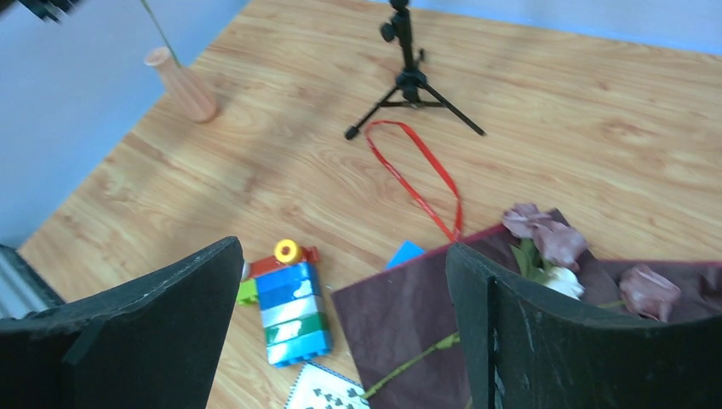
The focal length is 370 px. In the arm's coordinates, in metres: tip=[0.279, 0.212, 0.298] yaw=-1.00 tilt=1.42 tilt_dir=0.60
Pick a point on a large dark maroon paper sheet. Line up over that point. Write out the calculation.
Large dark maroon paper sheet: at (394, 308)
Going straight down, the gripper lands at: (414, 350)
Offset right in the image: about -0.017 m
Offset up in the image: about 0.040 m
Image right, in the arm's axes = (cos(yaw), sin(yaw)) = (cos(-1.00), sin(-1.00)) = (0.540, -0.841)
Image up, in the arm's axes = (-sin(yaw), cos(yaw)) = (0.841, 0.540)
Move = offset right * image right + offset up * image up = -0.017 * (0.540, -0.841) + 0.040 * (0.841, 0.540) = (0.024, 0.036) m
Goal = tip + move = (0.279, 0.212) + (0.024, 0.036) = (0.303, 0.248) m
Length of the move = sqrt(0.024^2 + 0.036^2) = 0.043 m
Lined up already (within 0.02 m)? 0.043 >= 0.02, so no
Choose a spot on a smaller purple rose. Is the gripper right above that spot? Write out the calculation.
Smaller purple rose: at (650, 294)
Going straight down, the gripper lands at: (414, 350)
Offset right in the image: about 0.214 m
Offset up in the image: about 0.031 m
Image right, in the arm's axes = (cos(yaw), sin(yaw)) = (cos(-1.00), sin(-1.00)) = (0.540, -0.841)
Image up, in the arm's axes = (-sin(yaw), cos(yaw)) = (0.841, 0.540)
Move = offset right * image right + offset up * image up = 0.214 * (0.540, -0.841) + 0.031 * (0.841, 0.540) = (0.142, -0.163) m
Goal = tip + move = (0.279, 0.212) + (0.142, -0.163) = (0.421, 0.049) m
Length of the move = sqrt(0.142^2 + (-0.163)^2) = 0.216 m
Lined up (within 0.02 m)? 0.216 >= 0.02, so no
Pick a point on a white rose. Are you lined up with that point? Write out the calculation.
White rose: at (564, 280)
Going straight down, the gripper lands at: (414, 350)
Offset right in the image: about 0.149 m
Offset up in the image: about 0.051 m
Image right, in the arm's axes = (cos(yaw), sin(yaw)) = (cos(-1.00), sin(-1.00)) = (0.540, -0.841)
Image up, in the arm's axes = (-sin(yaw), cos(yaw)) = (0.841, 0.540)
Move = offset right * image right + offset up * image up = 0.149 * (0.540, -0.841) + 0.051 * (0.841, 0.540) = (0.123, -0.098) m
Goal = tip + move = (0.279, 0.212) + (0.123, -0.098) = (0.402, 0.114) m
Length of the move = sqrt(0.123^2 + (-0.098)^2) = 0.157 m
Lined up (within 0.02 m)? 0.157 >= 0.02, so no
